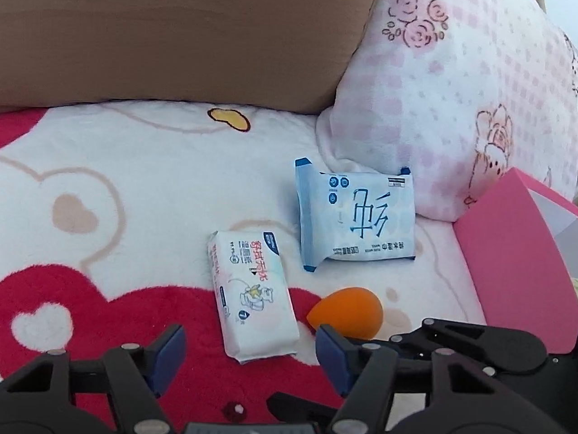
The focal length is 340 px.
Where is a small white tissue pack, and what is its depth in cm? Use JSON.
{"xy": [251, 300], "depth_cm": 19.5}
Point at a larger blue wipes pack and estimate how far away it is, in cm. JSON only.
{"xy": [356, 215], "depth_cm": 25.2}
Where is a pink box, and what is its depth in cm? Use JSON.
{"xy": [526, 253], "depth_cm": 23.7}
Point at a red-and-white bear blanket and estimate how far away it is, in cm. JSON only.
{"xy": [65, 225], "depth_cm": 19.7}
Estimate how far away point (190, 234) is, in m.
0.23
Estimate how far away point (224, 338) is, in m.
0.19
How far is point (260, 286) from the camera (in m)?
0.20
